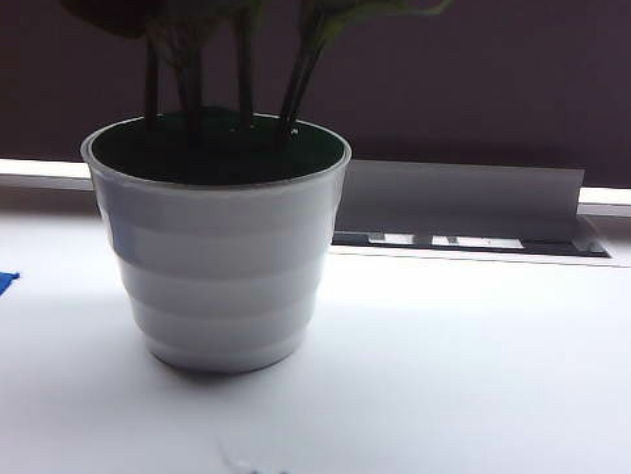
<question>does the plant pot located at [217, 258] exceed 100 millimetres in distance from the camera
Return JSON.</question>
<answer>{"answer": true}</answer>
<question>Give me the range from the camera to point [551, 323]. Measure in mm. Return JSON.</question>
<answer>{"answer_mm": 442}</answer>
<question>What depth does the camera see point [346, 222] at? Measure in mm. Return JSON.</question>
<answer>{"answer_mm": 600}</answer>
<question>I want to know how far the plant pot located at [217, 258] is from point [627, 183]. Measure in mm. Return JSON.</question>
<answer>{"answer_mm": 519}</answer>
<question>How far apart are point [551, 323] and point [424, 47] in real space, point to point? Measure in mm. Return JSON.</question>
<answer>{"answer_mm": 310}</answer>
